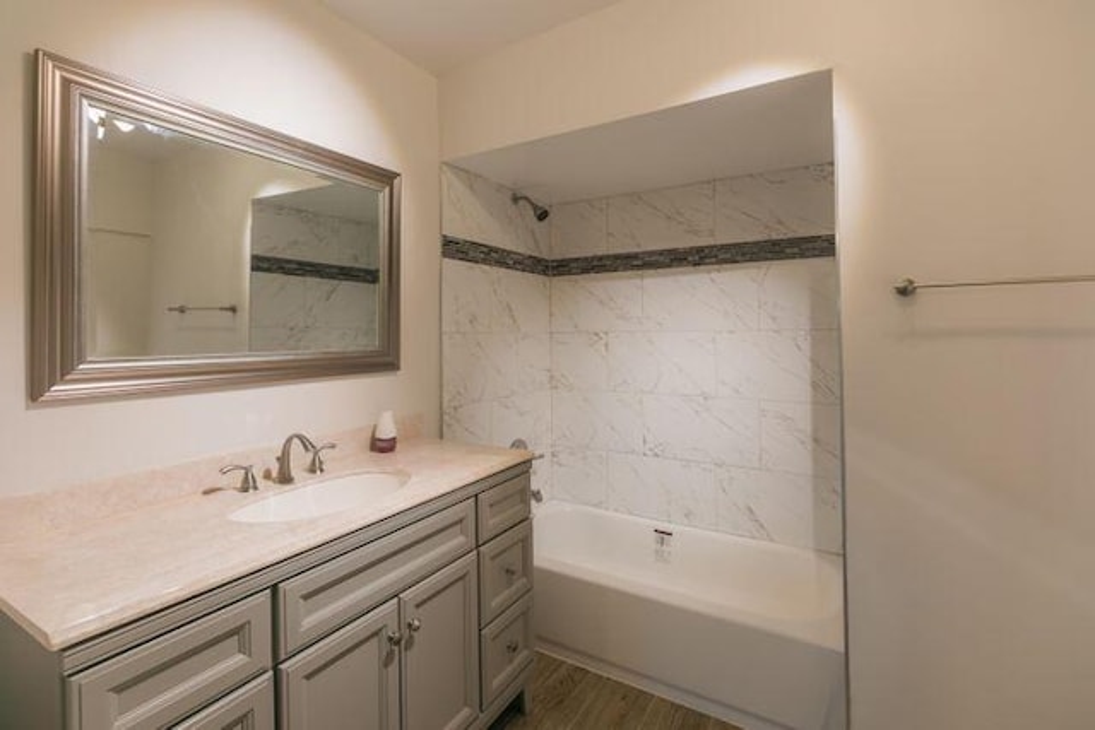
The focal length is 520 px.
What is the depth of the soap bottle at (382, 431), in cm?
193.1
